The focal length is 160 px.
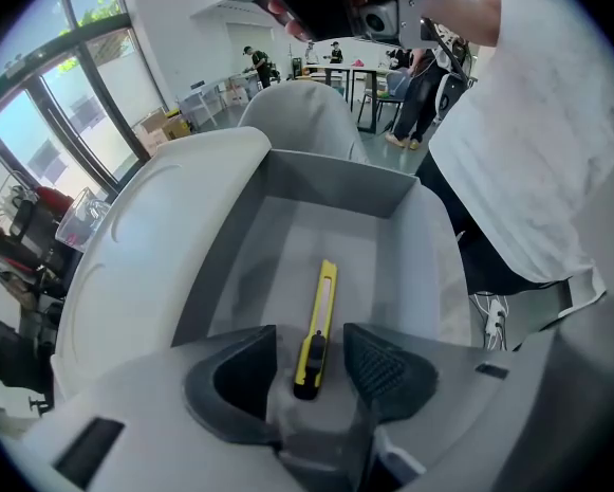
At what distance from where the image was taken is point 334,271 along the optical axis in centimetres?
12.0

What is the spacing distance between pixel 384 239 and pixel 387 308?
6.1 centimetres

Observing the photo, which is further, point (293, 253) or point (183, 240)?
point (293, 253)

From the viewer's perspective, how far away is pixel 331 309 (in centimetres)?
11.5

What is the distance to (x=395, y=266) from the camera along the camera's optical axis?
0.403ft

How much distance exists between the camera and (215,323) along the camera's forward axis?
10.8 cm

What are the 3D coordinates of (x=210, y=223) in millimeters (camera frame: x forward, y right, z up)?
(80, -53, 12)

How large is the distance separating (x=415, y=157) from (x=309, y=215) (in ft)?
6.120

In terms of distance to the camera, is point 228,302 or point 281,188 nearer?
point 228,302

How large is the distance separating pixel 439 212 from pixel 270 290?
20.0 cm

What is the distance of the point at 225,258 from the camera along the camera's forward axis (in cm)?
12.0

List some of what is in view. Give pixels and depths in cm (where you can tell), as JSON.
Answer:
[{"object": "open box", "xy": [340, 183], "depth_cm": 13.0}, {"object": "lid", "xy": [145, 266]}, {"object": "utility knife", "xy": [327, 297], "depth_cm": 11.0}]

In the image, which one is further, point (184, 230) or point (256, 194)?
point (256, 194)

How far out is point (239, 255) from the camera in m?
0.133

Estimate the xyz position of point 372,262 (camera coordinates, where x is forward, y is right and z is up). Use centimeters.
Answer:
(12.8, 5.5, -1.4)

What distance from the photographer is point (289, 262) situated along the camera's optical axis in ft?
0.426

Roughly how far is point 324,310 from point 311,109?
446 mm

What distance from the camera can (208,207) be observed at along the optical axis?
0.084 metres
